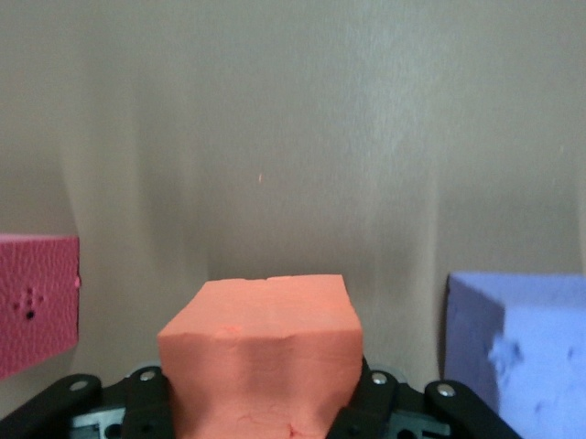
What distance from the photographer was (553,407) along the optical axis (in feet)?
0.358

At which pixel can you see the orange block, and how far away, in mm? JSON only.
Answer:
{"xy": [261, 357], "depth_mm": 108}

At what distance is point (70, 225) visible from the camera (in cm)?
19.2

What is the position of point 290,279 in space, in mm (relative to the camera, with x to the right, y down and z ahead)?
(-2, 26, 165)

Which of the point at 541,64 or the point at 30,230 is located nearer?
the point at 541,64

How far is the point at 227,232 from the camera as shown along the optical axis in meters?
0.180

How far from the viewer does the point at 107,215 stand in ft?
0.619

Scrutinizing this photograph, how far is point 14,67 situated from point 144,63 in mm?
76

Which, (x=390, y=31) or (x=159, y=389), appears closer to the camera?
(x=159, y=389)

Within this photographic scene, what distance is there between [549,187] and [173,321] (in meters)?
0.169

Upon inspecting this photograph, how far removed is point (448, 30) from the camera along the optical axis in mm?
164

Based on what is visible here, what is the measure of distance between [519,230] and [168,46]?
19.4cm

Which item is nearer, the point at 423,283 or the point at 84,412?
the point at 84,412

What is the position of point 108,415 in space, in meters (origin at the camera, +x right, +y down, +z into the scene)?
(-0.055, 0.056, 0.103)

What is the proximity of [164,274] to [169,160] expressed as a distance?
0.060 m

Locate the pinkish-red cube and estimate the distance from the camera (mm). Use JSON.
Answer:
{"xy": [32, 302], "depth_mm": 165}

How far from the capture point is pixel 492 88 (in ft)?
0.532

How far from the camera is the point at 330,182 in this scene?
17.3 centimetres

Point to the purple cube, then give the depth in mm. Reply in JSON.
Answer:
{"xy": [517, 347], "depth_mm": 110}

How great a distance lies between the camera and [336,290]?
145 mm
